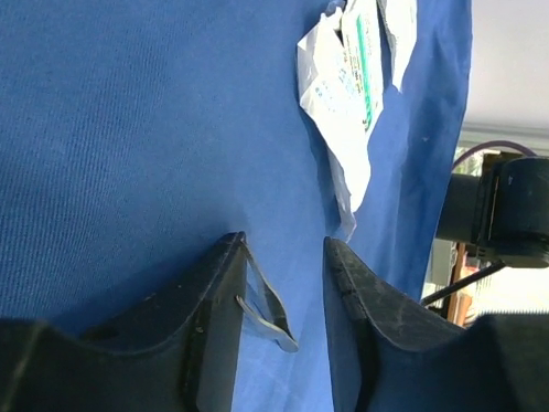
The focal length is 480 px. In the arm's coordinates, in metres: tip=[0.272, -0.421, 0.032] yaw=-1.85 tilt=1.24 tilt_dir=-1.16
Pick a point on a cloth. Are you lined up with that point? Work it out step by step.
Cloth: pixel (70, 130)
Spot straight below the gripper: (248, 238)
Error right in the image ≈ -0.068 m
Error up in the image ≈ 0.042 m
Image right, in the arm's axes = (cos(yaw), sin(yaw)) = (cos(-1.85), sin(-1.85)) = (-0.276, -0.961)
Image up, in the arm's axes = (-sin(yaw), cos(yaw)) = (0.961, -0.276)
Move = error right × image right + error up × image up = -0.068 × (-0.276, -0.961) + 0.042 × (0.961, -0.276) = (0.059, 0.054) m
Target = tip + move = (0.272, -0.421) + (0.059, 0.054) = (0.331, -0.367) m
Length of the move = √(0.059² + 0.054²) = 0.080 m
Lined up (within 0.02 m)? 0.080 ≥ 0.02, so no
